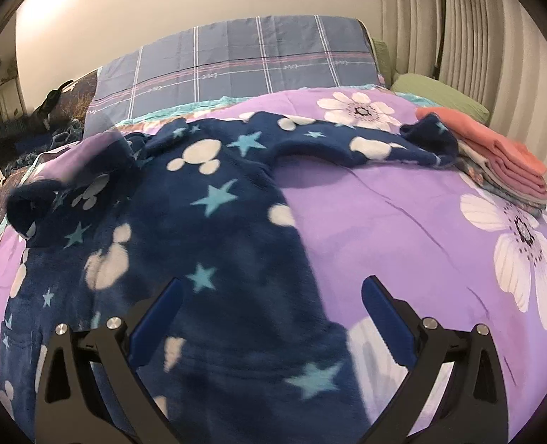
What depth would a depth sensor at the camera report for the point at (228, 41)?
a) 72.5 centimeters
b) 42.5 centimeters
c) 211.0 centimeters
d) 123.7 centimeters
a) 72.5 centimeters
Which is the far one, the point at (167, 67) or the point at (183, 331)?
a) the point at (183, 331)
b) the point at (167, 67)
b) the point at (167, 67)
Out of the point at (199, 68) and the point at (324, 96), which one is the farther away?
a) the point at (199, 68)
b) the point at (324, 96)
a) the point at (199, 68)
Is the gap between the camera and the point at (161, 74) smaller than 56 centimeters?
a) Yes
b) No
b) No
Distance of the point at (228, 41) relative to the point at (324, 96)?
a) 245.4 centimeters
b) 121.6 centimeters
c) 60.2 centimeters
c) 60.2 centimeters
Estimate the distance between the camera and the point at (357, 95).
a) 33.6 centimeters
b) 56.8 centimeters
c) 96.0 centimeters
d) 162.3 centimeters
b) 56.8 centimeters
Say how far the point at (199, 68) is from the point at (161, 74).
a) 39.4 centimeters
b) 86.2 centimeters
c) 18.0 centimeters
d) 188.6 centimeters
c) 18.0 centimeters
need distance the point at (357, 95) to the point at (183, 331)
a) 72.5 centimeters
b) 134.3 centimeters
a) 72.5 centimeters
